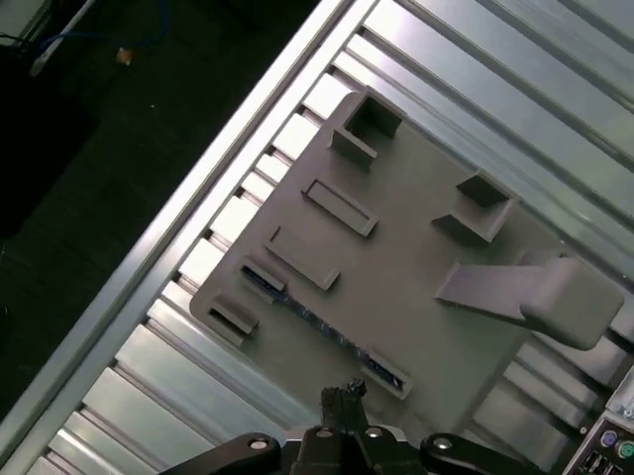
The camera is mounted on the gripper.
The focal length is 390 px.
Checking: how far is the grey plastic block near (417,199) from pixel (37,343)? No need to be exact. 118 cm
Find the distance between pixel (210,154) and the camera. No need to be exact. 30 cm
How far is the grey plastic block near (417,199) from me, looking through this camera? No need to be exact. 29 cm
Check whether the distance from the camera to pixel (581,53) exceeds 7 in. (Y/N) Y
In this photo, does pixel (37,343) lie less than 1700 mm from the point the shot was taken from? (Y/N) Y
